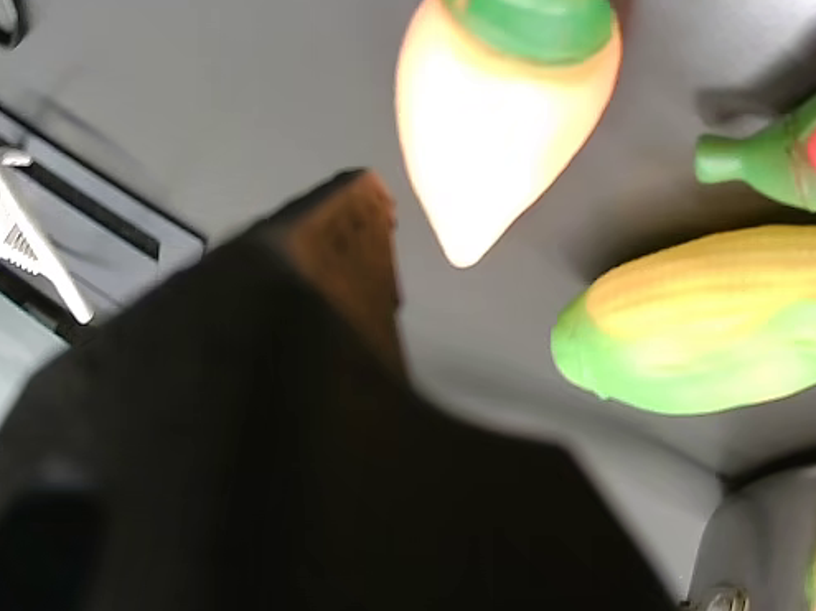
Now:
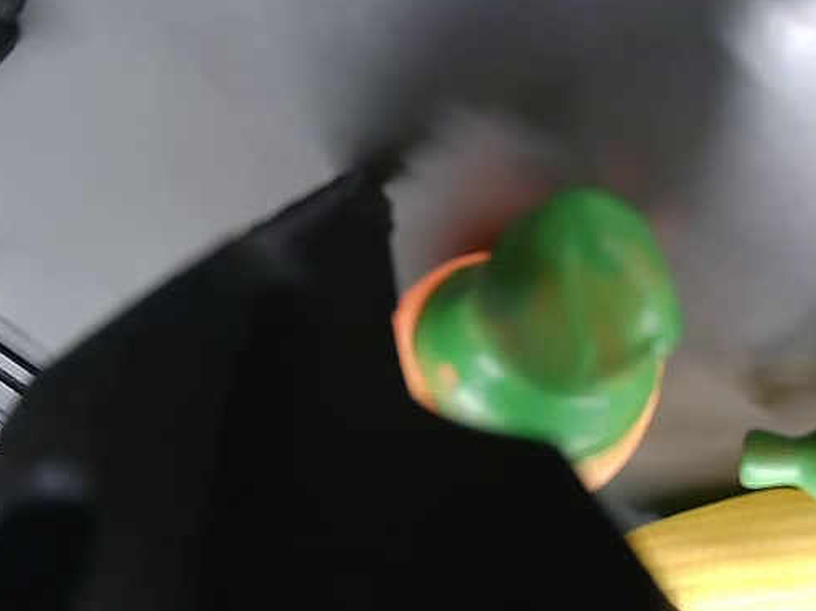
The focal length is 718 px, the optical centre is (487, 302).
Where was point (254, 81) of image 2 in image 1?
out of view
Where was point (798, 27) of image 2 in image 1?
out of view
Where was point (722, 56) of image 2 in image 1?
out of view
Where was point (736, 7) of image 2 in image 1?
out of view
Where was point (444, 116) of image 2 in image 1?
out of view
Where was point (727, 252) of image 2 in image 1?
out of view
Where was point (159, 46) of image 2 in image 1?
out of view
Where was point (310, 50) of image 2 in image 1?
out of view
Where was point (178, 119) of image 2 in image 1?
out of view
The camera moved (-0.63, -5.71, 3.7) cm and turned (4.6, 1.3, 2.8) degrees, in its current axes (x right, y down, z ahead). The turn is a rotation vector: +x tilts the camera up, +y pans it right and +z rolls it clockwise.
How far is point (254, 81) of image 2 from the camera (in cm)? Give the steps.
In image 1: out of view, so can't triangulate
Depth ≈ 11.3 cm
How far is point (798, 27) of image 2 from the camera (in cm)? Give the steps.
In image 1: out of view, so can't triangulate
Depth ≈ 8.2 cm
